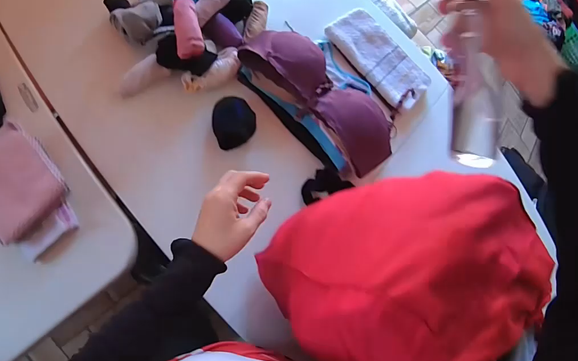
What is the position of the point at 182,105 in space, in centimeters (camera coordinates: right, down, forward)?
(-18.5, -13.2, 58.4)

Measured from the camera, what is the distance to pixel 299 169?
626mm

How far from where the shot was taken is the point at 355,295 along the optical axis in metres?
0.29

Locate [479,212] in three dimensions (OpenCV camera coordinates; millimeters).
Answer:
(188, 32, 307)

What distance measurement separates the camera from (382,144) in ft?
2.10

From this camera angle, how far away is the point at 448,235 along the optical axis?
0.975ft

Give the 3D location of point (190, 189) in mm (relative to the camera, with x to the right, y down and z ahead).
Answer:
(-163, 16, 566)

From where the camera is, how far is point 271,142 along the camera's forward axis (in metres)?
0.62

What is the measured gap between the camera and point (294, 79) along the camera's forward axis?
579 mm

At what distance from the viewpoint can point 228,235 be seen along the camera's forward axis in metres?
0.36

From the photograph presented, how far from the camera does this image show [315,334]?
0.985ft

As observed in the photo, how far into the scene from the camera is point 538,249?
0.33m
